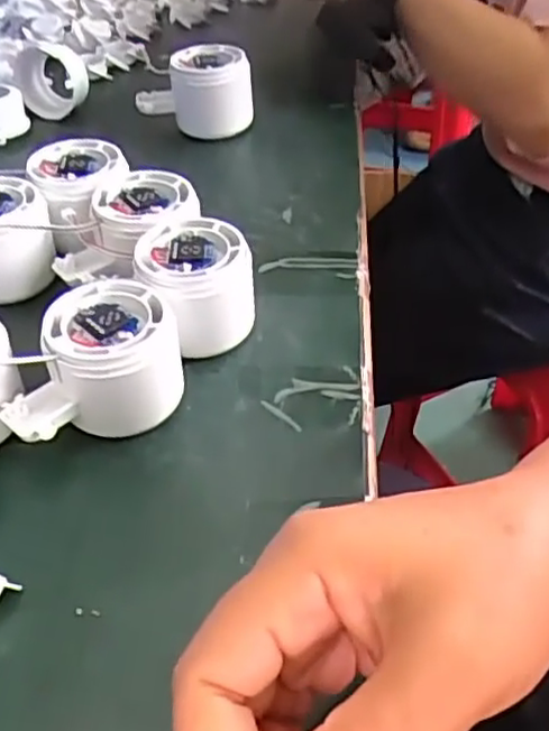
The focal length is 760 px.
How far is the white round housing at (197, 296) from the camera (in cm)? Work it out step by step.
Edges: (194, 217), (194, 358)
Actual size ≈ 7.2 cm
Size in the image = 358 - 217 = 141 px
Distance = focal length × actual size / size in the image = 760 × 7.2 / 141 = 38.8 cm
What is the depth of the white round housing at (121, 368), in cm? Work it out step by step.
Edges: (112, 279), (112, 438)
Actual size ≈ 7.3 cm
Size in the image = 438 - 279 = 159 px
Distance = focal length × actual size / size in the image = 760 × 7.3 / 159 = 34.9 cm
